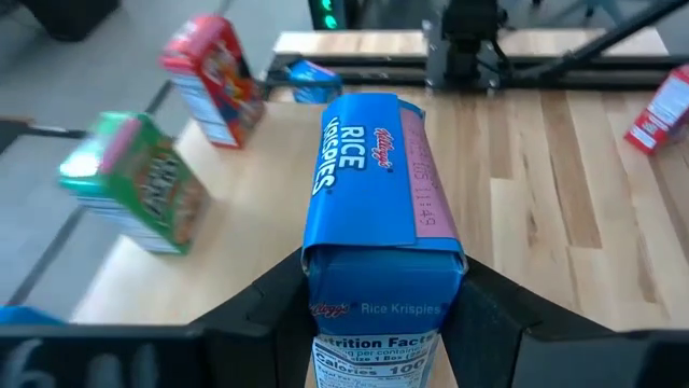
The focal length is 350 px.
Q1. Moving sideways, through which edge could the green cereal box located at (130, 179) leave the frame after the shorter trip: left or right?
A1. left

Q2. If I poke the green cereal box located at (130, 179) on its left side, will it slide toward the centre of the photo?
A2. yes

